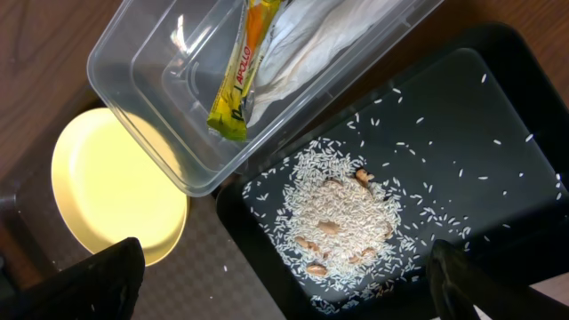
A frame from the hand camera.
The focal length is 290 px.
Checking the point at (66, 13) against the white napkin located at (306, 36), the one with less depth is the white napkin located at (306, 36).
